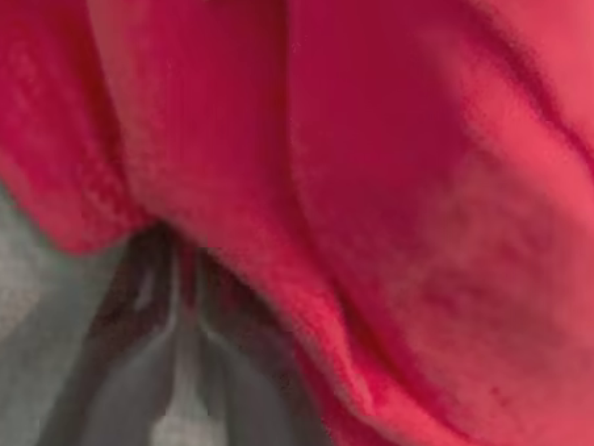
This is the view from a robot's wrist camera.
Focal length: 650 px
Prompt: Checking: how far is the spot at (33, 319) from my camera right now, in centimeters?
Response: 8.9

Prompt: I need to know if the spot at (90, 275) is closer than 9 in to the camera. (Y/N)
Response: Y.

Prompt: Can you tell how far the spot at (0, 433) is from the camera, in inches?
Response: 3.3

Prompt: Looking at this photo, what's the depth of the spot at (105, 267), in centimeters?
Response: 9.9

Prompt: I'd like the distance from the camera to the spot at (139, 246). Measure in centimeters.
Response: 9.6

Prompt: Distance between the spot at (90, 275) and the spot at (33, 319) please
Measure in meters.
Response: 0.011

